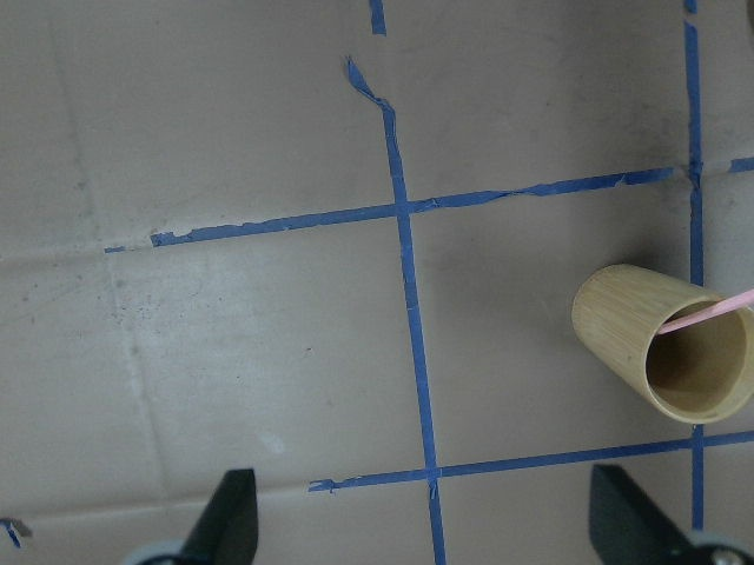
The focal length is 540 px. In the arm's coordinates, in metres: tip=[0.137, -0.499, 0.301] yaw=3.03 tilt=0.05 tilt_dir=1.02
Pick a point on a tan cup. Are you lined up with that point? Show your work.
Tan cup: at (692, 371)
Spot straight below the gripper: (402, 301)
Gap right in the picture ≈ 0.207 m
Gap up in the picture ≈ -0.041 m
Picture right, in the arm's axes = (cos(yaw), sin(yaw)) = (cos(3.03), sin(3.03)) = (-0.994, 0.111)
Picture up, in the arm's axes = (-sin(yaw), cos(yaw)) = (-0.111, -0.994)
Move = gap right · picture right + gap up · picture up = 0.207 · (-0.994, 0.111) + (-0.041) · (-0.111, -0.994) = (-0.201, 0.064) m
Target = tip + move = (0.137, -0.499) + (-0.201, 0.064) = (-0.064, -0.435) m
Distance to move = √((-0.201)² + 0.064²) = 0.211 m
Lined up (within 0.02 m)? 0.211 ≥ 0.02, so no
